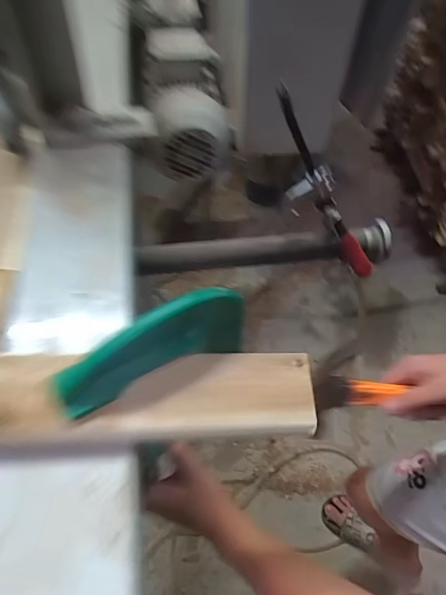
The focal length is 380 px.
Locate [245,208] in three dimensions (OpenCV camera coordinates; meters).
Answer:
(0.095, -0.368, 1.594)

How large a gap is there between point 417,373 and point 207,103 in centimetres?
47.9

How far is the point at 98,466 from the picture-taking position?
0.210 meters

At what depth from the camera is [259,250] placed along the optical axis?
40.6 centimetres

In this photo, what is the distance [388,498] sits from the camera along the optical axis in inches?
22.41

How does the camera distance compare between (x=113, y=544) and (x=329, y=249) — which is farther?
(x=329, y=249)

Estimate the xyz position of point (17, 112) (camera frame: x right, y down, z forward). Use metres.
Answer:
(-0.174, -0.156, 0.336)

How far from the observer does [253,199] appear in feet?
5.260

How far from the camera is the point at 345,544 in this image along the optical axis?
3.070 ft

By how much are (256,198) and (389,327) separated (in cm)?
73.1

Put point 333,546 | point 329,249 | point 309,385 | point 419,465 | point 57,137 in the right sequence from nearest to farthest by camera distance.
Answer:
point 309,385, point 57,137, point 329,249, point 419,465, point 333,546

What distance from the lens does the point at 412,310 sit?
1351mm

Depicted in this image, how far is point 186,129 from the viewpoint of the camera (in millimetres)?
581

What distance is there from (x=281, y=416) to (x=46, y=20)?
1.157ft

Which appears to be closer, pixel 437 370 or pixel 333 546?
pixel 437 370

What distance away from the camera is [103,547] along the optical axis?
0.194 metres

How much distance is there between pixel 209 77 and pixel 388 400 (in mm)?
616

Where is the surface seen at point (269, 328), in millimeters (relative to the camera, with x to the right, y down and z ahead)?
(160, 106, 1292)

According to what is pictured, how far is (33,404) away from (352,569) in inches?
40.03

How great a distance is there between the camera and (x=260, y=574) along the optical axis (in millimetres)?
318

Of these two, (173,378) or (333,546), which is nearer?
(173,378)

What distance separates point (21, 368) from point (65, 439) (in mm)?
48

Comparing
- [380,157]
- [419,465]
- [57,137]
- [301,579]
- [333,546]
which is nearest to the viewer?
[301,579]
